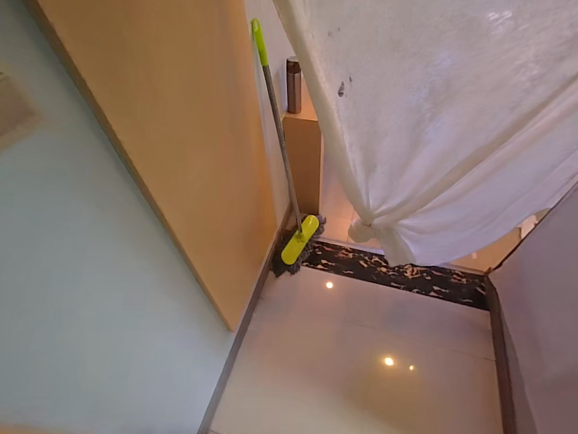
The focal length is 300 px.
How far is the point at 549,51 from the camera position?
0.771 m

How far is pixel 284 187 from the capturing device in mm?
1686

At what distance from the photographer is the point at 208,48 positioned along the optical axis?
774 mm

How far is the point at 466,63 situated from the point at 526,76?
16.1cm

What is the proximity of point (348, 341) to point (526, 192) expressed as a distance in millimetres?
1050

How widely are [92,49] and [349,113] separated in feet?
2.205

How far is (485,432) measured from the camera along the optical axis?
119.2 centimetres

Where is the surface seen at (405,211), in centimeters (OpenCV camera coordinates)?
(48.2, -2.5, 122.9)

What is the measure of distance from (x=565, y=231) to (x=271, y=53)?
1381 mm

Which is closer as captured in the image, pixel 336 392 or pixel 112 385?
pixel 112 385

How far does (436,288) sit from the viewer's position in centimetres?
153.5

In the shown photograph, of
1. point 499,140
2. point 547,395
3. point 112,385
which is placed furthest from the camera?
point 547,395

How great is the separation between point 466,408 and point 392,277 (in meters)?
0.628

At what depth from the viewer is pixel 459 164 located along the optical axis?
103.7cm

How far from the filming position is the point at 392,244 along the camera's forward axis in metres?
1.364

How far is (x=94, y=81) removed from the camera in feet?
1.633

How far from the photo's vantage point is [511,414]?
117.4cm

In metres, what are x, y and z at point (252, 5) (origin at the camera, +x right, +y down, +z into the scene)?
(-0.137, -0.798, 1.119)

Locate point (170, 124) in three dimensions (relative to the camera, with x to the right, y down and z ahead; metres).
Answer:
(-0.292, -0.229, 0.731)

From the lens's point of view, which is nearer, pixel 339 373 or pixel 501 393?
pixel 501 393

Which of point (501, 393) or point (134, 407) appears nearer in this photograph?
point (134, 407)

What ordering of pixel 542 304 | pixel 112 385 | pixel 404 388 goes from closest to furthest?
pixel 112 385 → pixel 542 304 → pixel 404 388

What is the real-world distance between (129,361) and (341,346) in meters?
1.055
